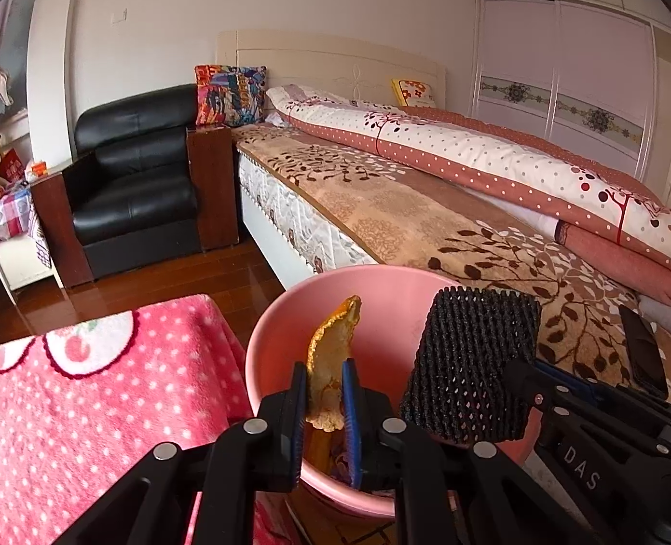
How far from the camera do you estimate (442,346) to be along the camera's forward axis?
0.175m

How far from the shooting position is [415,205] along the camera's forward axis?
486mm

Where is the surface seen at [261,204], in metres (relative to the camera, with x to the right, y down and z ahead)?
(-0.240, -0.225, 0.940)

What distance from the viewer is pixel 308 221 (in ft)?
2.101

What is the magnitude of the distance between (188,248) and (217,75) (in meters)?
0.938

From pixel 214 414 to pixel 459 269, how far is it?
1.001ft

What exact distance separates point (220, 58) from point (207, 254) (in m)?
1.135

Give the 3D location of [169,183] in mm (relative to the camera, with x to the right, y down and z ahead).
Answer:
(-675, -379, 1043)

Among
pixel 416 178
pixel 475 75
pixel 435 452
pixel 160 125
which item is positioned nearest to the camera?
pixel 435 452

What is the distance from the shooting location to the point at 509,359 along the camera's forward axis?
14.9cm

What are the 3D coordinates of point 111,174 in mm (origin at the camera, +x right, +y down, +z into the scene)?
(-1131, -525, 1137)

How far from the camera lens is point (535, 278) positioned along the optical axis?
0.313m

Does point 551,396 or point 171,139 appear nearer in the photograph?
point 551,396

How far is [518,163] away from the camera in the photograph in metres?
0.424

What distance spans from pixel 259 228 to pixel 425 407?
38.42 inches

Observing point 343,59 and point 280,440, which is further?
point 343,59

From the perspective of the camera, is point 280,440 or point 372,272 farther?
point 372,272

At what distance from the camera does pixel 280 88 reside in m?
1.314

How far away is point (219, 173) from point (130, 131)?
0.711 meters

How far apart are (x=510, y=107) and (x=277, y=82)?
2039 millimetres

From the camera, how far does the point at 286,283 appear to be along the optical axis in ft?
2.907

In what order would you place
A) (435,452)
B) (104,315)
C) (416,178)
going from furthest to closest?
(104,315) → (416,178) → (435,452)

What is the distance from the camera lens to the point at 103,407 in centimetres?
16.1
